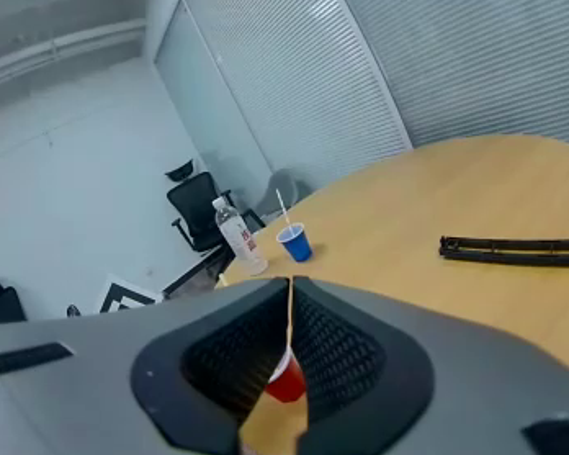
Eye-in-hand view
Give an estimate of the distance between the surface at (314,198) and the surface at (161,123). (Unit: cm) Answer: Roughly 236 cm
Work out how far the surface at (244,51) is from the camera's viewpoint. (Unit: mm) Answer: Roughly 1281 mm
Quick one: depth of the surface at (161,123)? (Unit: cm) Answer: Roughly 247 cm
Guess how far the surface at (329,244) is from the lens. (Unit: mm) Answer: Roughly 638 mm
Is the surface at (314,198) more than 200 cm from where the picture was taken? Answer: No
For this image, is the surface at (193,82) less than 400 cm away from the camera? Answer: Yes
